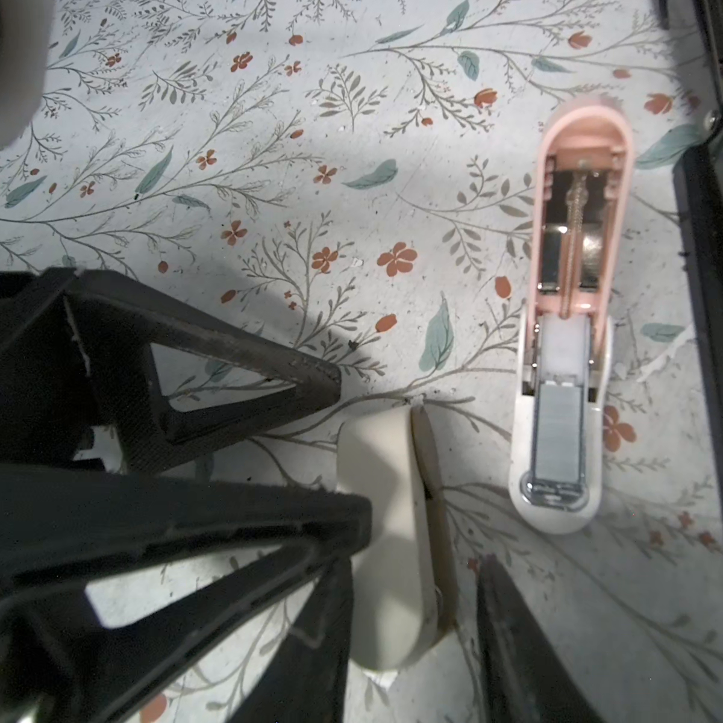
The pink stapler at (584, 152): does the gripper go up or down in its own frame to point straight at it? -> Up
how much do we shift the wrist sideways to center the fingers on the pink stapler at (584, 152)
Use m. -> Right by 0.042 metres
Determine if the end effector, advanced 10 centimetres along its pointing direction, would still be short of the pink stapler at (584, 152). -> No
